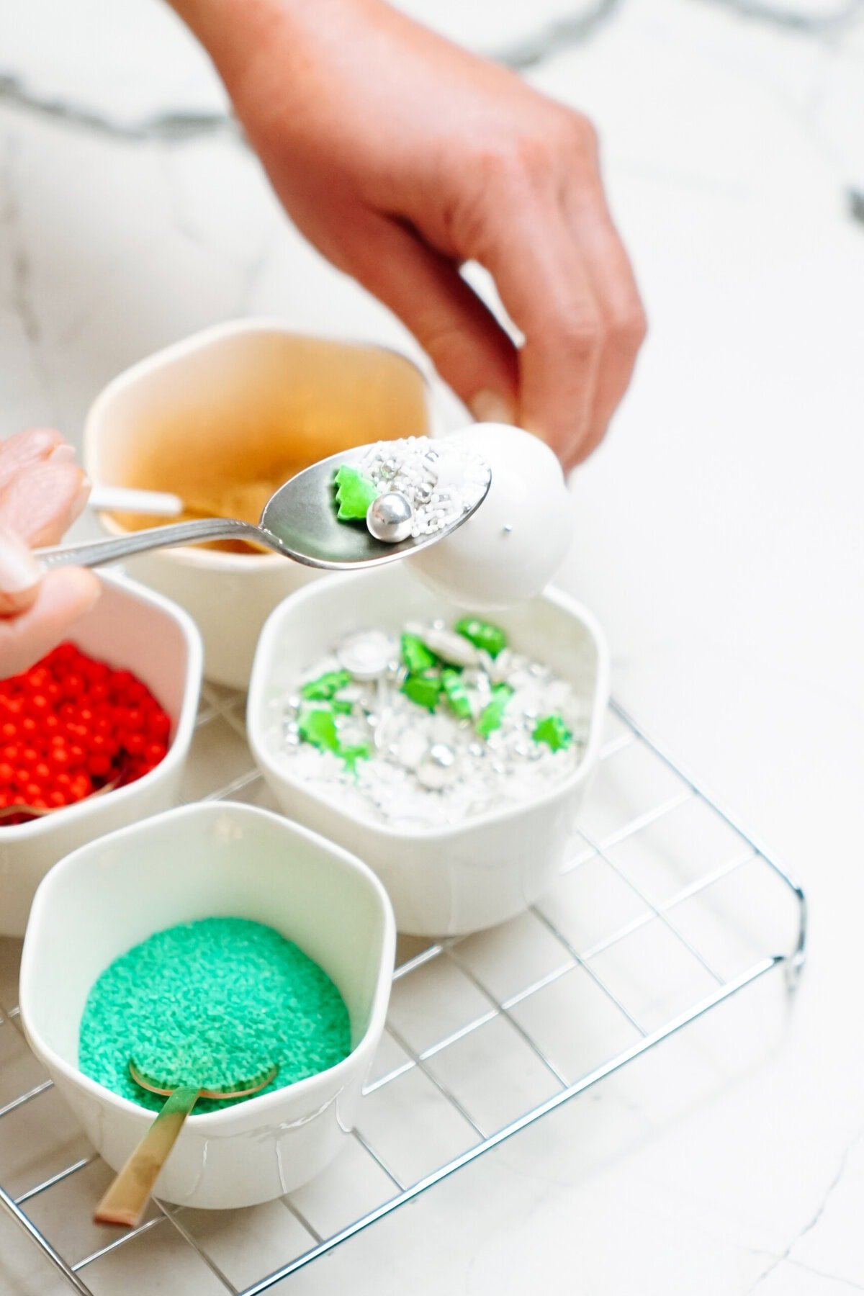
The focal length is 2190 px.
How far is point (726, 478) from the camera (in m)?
0.594
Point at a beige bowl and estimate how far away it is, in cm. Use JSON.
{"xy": [237, 451], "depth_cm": 56.1}
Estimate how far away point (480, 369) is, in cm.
52.5
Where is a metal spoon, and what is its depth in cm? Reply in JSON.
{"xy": [276, 528], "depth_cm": 45.4}
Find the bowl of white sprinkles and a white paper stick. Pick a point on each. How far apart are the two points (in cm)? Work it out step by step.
Bowl of white sprinkles: at (432, 738), depth ~ 50.8 cm
White paper stick: at (135, 500), depth ~ 49.9 cm
Gap across the image ~ 8.7 cm
Depth gap = 50.8 - 49.9 = 0.9 cm
Distance = sqrt(gap across the image**2 + depth gap**2) = sqrt(8.7**2 + 0.9**2) = 8.7 cm
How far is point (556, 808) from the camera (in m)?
0.466
